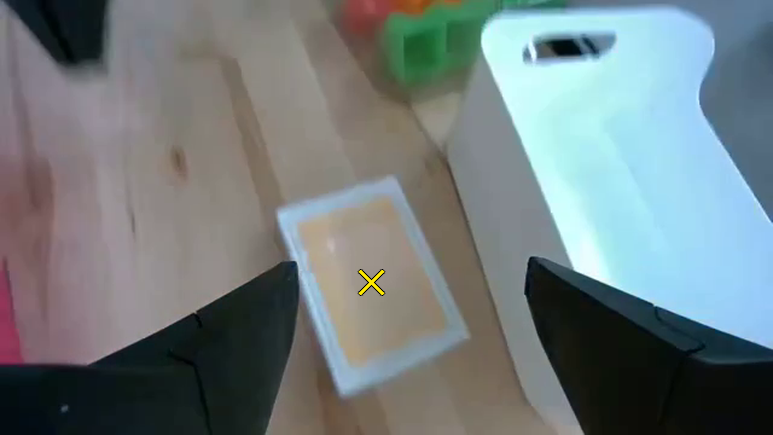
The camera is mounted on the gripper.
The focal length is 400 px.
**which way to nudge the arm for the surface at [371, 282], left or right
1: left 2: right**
1

